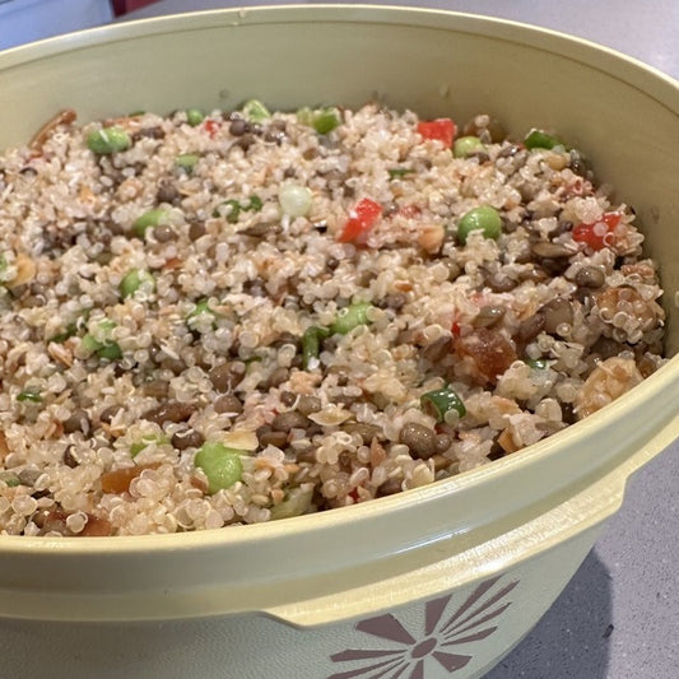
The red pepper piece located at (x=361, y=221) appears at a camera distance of thirty-one centimetres.
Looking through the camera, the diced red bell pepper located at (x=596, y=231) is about twenty-nine centimetres away.
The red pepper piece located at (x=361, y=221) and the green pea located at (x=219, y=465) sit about nine centimetres from each other.
